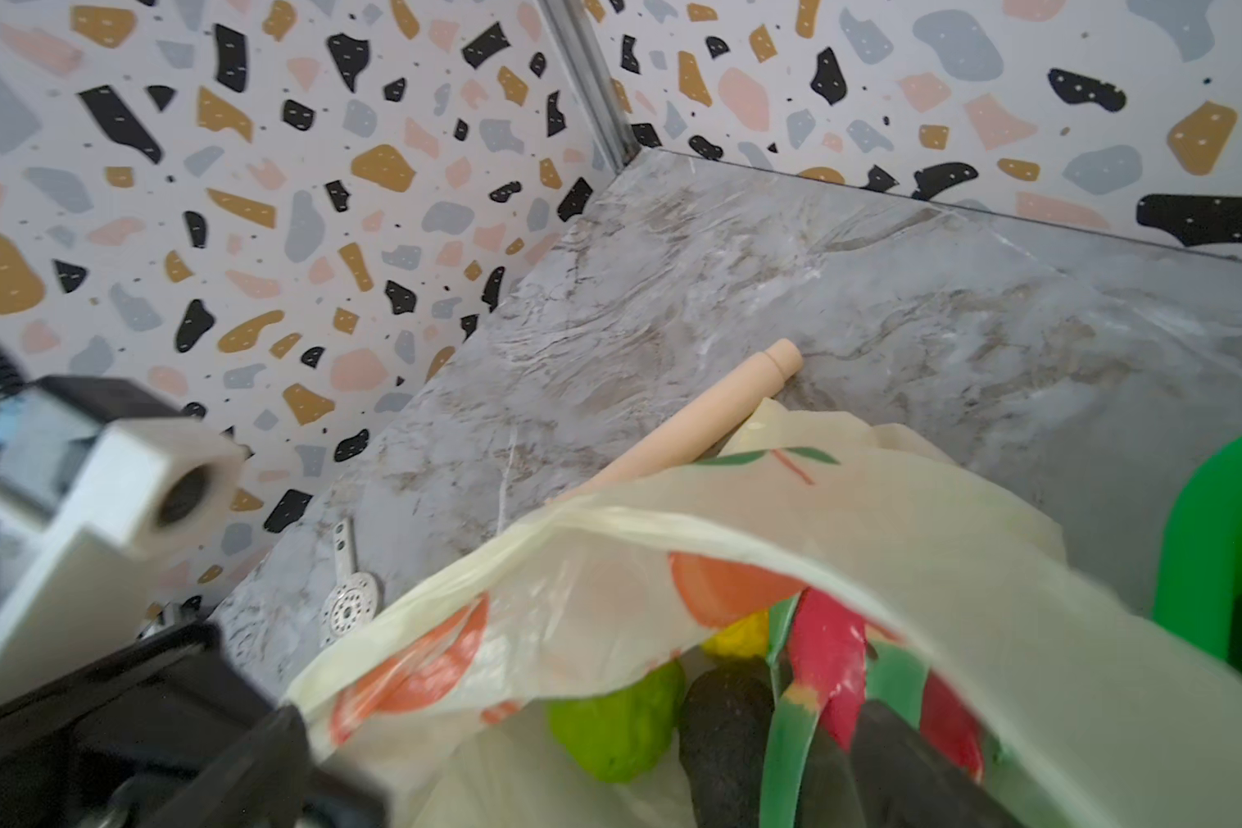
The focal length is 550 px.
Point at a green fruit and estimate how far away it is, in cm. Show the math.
Position in the image: (617, 731)
Edge pixels: (567, 750), (677, 712)
Apparent size = √((677 − 567)² + (750 − 712)²) = 116 px
Physical size ≈ 6.1 cm
Depth = focal length × physical size / apparent size = 550 × 6.1 / 116 = 28.9 cm
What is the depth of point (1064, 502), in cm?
29.3
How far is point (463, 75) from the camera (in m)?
0.573
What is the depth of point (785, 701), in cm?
24.6
